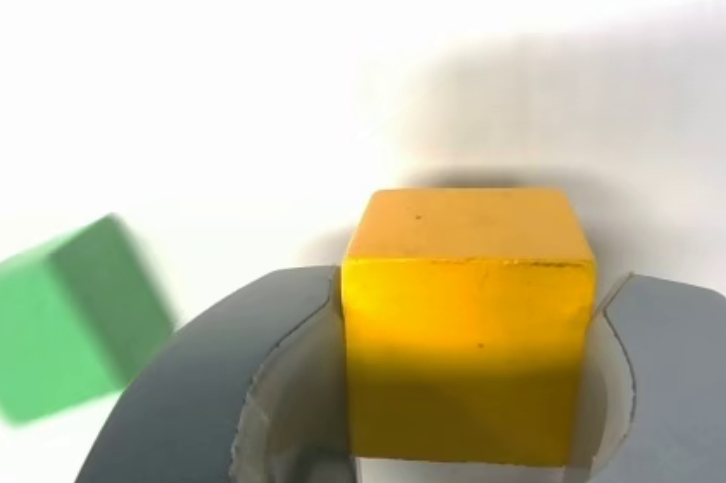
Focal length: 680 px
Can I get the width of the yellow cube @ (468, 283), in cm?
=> 3.7 centimetres.
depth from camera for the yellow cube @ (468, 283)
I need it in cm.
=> 10.1 centimetres.
